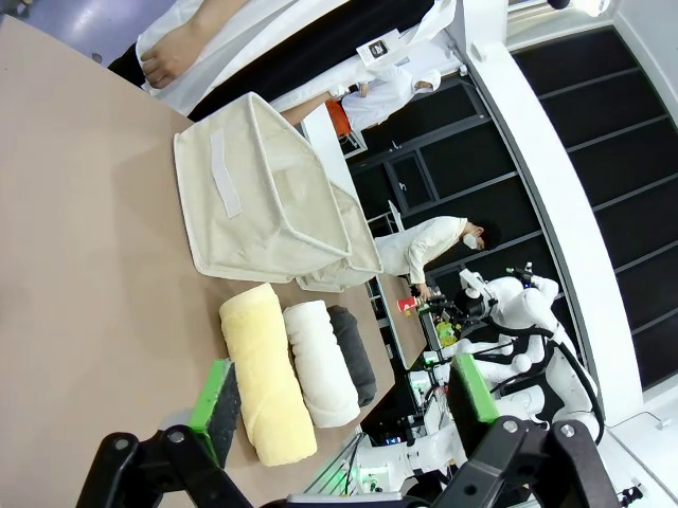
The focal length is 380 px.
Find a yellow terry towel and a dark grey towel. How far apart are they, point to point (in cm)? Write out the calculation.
Yellow terry towel: at (279, 425), depth ≈ 41.5 cm
Dark grey towel: at (344, 323), depth ≈ 76.3 cm
Difference across the image ≈ 10.6 cm
Depth difference = 76.3 − 41.5 = 34.8 cm
Distance = √(difference across the image² + depth difference²) = √(10.6² + 34.8²) = 36.4 cm
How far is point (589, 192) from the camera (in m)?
3.774
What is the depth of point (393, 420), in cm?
223.9
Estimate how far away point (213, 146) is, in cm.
47.8
